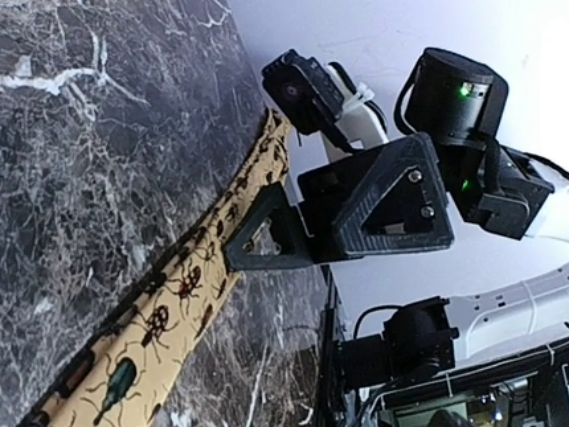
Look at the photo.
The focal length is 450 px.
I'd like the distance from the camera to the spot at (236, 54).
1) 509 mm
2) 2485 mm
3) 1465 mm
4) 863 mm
1)
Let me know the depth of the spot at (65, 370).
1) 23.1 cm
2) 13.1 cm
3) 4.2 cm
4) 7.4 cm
2)
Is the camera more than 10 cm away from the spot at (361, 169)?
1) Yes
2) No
1)
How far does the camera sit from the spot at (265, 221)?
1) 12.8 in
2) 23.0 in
1)
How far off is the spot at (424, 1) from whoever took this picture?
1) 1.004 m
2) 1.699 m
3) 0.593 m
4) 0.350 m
3)
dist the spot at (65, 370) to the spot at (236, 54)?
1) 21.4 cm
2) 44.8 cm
2)
